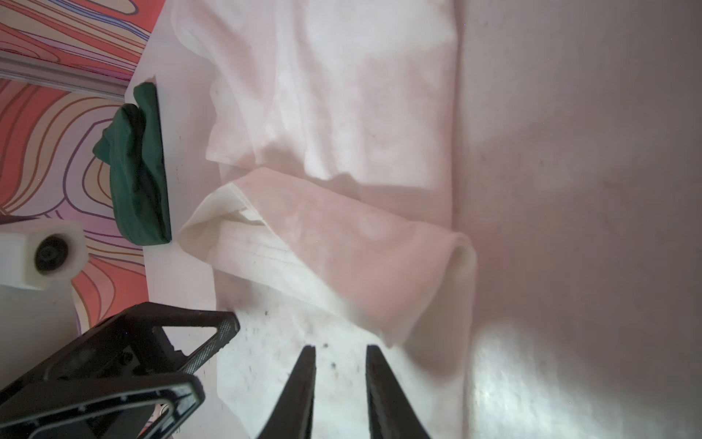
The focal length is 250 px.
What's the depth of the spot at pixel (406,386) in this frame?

4.3 inches

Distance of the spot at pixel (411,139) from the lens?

4.1 inches

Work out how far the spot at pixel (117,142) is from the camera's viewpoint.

15.6 inches

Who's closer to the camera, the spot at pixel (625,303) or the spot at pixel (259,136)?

the spot at pixel (625,303)

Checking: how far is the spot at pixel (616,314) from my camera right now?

2.9 inches

